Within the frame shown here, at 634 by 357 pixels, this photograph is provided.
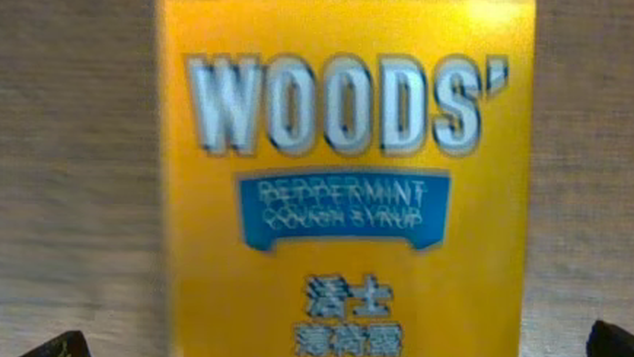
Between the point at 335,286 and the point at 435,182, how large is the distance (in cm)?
2.1

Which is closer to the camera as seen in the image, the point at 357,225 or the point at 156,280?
the point at 357,225

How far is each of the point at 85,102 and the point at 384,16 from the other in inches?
3.01

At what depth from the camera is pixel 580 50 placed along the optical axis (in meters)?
0.111

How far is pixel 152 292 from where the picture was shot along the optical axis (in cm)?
11.4

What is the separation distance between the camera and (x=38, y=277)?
0.113 m

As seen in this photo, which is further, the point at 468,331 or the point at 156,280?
the point at 156,280

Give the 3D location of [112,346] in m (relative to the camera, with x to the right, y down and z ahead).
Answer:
(-0.050, 0.041, 0.115)

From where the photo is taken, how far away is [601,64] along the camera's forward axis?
4.39 inches

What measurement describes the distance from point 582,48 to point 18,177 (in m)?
0.137

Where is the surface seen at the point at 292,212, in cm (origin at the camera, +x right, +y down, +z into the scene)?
(-0.4, 0.5, 7.0)

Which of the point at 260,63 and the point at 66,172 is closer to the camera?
the point at 260,63

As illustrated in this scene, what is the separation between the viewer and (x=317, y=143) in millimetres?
69

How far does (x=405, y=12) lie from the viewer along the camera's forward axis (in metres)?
0.068

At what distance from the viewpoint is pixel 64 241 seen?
113mm

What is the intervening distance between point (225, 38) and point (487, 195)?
0.045m

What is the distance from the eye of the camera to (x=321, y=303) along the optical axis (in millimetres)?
71

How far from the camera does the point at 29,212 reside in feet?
0.368

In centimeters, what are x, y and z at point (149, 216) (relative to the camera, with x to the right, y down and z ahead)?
(-4.0, 0.9, 11.2)

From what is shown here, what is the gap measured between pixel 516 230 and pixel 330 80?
3.6 cm

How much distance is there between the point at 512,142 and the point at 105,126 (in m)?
0.089
